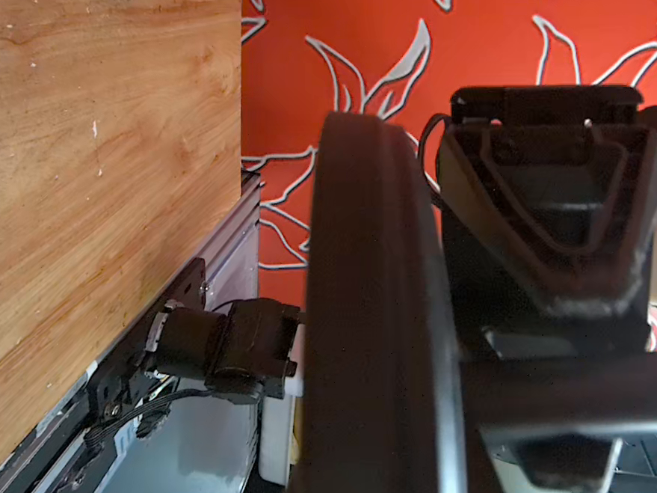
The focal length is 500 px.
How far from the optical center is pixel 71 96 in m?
0.366

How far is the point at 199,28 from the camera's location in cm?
52.0

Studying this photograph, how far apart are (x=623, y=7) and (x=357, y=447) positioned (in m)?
0.718

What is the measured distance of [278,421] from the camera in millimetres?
1088

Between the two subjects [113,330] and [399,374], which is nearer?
[399,374]

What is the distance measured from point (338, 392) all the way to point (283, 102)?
718 mm

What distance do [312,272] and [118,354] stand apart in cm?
46.0

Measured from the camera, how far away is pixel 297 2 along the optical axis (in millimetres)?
681

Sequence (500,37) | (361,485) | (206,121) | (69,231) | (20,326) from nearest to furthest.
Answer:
1. (361,485)
2. (20,326)
3. (69,231)
4. (206,121)
5. (500,37)

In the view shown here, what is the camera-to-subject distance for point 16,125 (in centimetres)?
32.6

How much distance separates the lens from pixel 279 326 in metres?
0.537

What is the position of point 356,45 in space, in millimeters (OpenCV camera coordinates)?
(42, -269, 688)

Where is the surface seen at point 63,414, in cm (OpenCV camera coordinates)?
(-20.0, 11.6, 44.3)

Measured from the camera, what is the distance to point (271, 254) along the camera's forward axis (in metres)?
0.876

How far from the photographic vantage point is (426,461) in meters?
0.069

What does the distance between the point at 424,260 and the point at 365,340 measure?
1.6 centimetres

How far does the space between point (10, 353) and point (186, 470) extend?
0.413 meters

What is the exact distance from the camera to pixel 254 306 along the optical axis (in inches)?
21.49

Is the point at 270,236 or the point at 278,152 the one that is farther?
the point at 270,236

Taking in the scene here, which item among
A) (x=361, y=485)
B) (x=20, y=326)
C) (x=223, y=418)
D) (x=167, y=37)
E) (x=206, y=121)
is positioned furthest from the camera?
(x=223, y=418)

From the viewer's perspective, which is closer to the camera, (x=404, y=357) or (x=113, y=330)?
(x=404, y=357)

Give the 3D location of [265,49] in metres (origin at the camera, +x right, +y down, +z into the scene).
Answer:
(-0.089, -0.272, 0.721)
